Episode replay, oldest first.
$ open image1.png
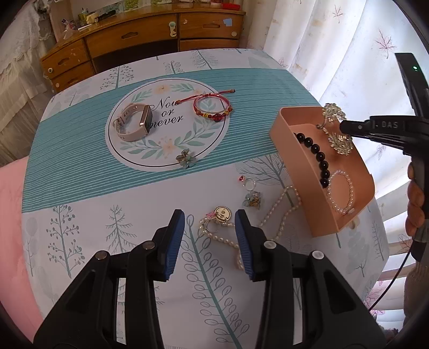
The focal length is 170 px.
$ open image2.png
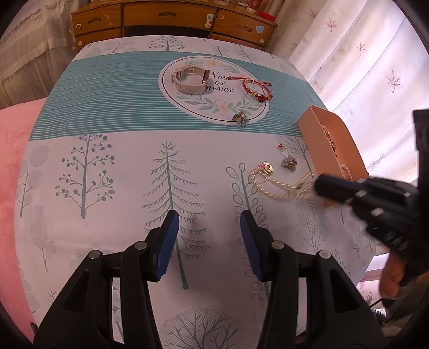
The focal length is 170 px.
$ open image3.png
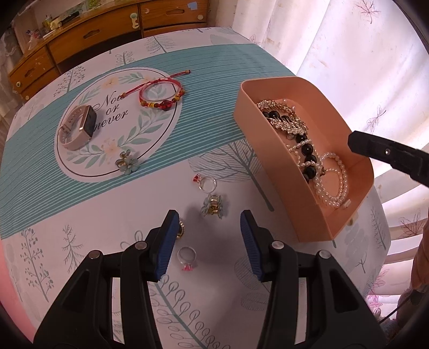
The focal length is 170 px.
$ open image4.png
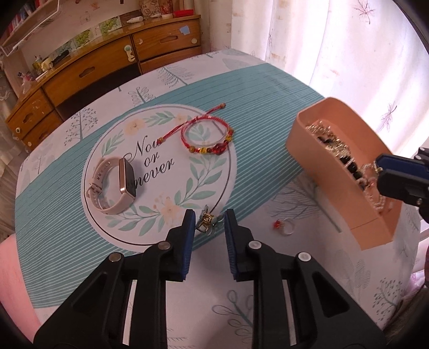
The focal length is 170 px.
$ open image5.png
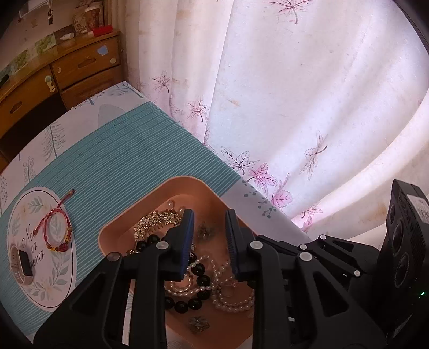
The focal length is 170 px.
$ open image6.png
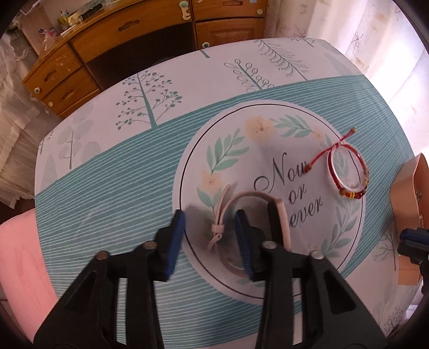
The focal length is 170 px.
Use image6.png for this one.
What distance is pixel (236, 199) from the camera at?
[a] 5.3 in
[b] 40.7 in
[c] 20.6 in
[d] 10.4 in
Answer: [a] 5.3 in
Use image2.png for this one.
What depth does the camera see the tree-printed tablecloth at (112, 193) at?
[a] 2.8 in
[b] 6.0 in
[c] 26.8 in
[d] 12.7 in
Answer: [b] 6.0 in
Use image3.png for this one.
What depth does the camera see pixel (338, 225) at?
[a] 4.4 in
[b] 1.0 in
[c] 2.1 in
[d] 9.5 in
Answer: [a] 4.4 in
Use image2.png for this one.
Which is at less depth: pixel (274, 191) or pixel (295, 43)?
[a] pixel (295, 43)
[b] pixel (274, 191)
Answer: [b] pixel (274, 191)
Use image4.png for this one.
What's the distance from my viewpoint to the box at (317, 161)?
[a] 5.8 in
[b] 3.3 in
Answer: [a] 5.8 in
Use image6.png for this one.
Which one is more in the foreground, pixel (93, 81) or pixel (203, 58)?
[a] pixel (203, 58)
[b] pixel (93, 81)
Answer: [a] pixel (203, 58)
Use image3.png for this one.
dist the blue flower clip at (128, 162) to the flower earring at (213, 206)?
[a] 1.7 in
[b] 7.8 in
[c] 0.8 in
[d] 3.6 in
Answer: [d] 3.6 in
